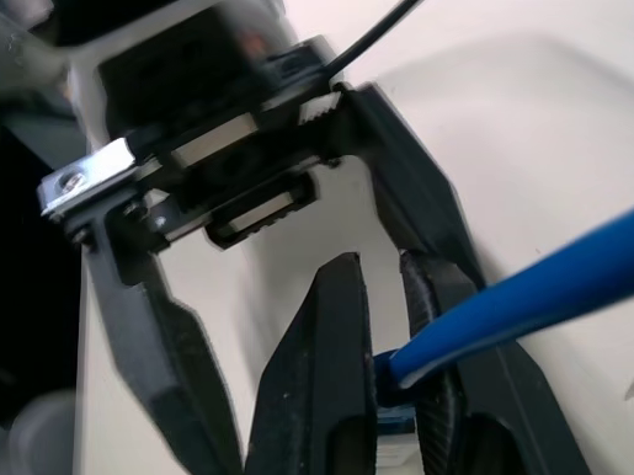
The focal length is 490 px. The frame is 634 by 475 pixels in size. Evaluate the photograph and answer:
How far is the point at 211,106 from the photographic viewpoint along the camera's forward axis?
11.5 centimetres

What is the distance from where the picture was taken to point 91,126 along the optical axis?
0.430 feet

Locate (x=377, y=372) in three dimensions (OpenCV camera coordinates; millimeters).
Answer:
(9, 21, 76)

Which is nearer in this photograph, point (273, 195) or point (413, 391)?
point (413, 391)

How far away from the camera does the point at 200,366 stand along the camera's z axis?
0.339 feet

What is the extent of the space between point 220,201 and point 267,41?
0.05m

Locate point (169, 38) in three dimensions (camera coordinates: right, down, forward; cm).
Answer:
(-3.6, -4.8, 11.7)

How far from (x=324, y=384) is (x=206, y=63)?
9.2cm

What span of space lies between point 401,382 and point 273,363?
0.062 feet

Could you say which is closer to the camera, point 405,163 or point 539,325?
point 539,325

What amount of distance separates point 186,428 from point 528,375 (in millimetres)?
62

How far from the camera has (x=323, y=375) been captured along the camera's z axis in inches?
2.54

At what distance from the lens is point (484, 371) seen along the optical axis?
0.06 metres

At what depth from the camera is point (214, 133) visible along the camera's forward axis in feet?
0.38

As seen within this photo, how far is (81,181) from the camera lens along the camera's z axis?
115 millimetres

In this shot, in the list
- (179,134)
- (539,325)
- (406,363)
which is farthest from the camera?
(179,134)

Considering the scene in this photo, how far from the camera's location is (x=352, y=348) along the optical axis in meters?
0.07

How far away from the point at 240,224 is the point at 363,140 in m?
0.04

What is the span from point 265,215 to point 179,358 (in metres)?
0.06

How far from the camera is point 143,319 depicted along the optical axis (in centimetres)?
10.1

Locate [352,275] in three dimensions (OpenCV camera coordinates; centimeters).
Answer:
(0.6, 0.6, 8.4)

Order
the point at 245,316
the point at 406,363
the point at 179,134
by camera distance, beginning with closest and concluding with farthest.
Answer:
the point at 406,363, the point at 179,134, the point at 245,316

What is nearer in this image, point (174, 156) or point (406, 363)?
point (406, 363)
